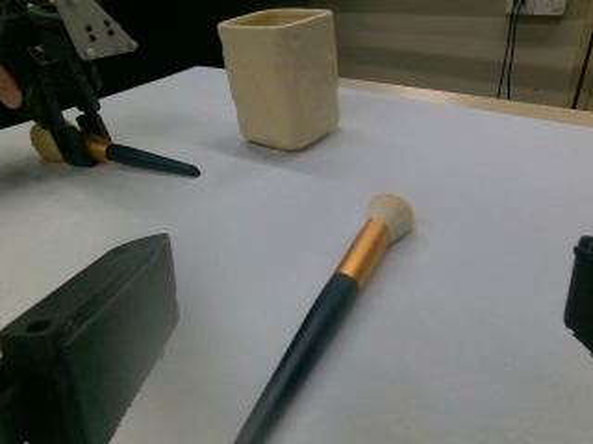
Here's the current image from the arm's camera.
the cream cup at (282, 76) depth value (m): 0.328
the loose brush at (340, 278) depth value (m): 0.206
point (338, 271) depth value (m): 0.212
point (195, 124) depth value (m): 0.463
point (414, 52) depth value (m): 1.464
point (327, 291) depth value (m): 0.202
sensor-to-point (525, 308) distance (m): 0.192
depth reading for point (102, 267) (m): 0.077
